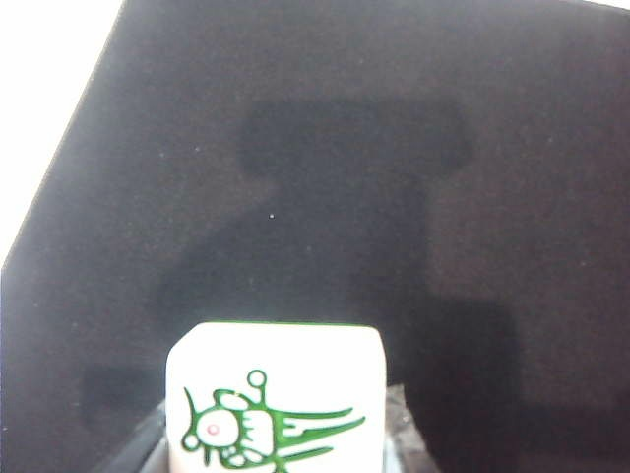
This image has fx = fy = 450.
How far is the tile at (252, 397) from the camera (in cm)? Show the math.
True size ≈ 4.4 cm
Edge pixels: (165, 397), (385, 397)
Size in the image = 385 - 165 = 220 px
Depth = focal length × true size / size in the image = 450 × 4.4 / 220 = 9.0 cm
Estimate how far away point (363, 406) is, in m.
0.087
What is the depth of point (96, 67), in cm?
19.3
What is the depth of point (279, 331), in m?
0.094
